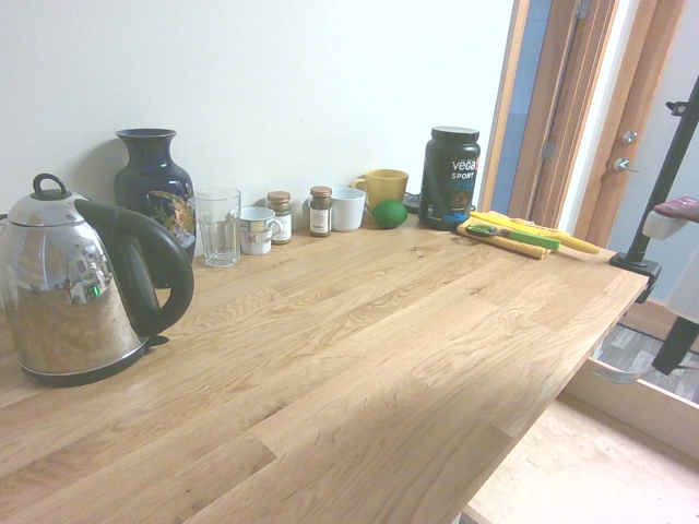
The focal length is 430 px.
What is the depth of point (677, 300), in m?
0.363
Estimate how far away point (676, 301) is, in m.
0.363
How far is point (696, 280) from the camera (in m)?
0.352
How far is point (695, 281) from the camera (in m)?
0.352
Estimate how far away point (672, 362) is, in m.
0.452
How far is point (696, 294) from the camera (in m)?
0.352
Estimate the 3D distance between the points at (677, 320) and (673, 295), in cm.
9.6
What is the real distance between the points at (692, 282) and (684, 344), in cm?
12.3
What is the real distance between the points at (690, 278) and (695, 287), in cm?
0.8
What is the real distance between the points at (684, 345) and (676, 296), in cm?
11.4
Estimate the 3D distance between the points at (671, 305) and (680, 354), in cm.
11.7
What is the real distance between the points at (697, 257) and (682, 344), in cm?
13.7
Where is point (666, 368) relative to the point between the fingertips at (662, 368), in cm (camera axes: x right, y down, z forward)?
-0.3, -0.3, -1.0
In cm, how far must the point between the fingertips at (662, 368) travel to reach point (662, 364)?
1.2
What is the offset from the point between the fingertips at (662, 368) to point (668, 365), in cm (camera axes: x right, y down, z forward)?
-0.3, -0.7, -1.3
